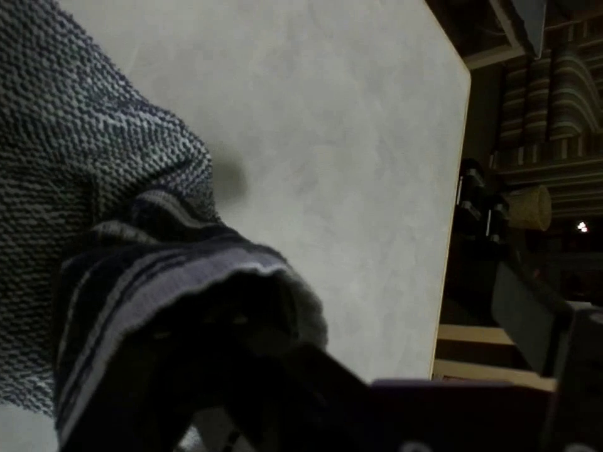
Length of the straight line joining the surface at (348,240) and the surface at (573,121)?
around 289.1 cm

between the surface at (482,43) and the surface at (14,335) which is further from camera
the surface at (482,43)

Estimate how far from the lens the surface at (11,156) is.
around 17.7 cm

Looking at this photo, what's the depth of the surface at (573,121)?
around 271.9 cm

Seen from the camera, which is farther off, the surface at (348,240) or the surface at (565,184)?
the surface at (565,184)

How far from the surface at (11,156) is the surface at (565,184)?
around 313.7 cm

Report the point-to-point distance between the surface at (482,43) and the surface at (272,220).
around 220.6 cm

